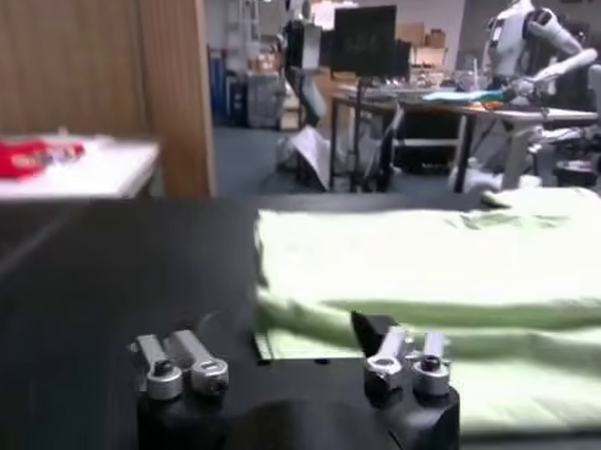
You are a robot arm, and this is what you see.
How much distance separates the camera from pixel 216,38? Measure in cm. roughly 710.1 cm
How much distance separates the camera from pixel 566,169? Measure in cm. roughly 298.1 cm
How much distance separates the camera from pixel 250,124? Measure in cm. roughly 632.1 cm
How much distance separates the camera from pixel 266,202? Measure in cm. roughly 55.2 cm
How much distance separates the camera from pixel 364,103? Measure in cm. roughly 239.1 cm
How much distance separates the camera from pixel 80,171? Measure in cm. roughly 69.8 cm
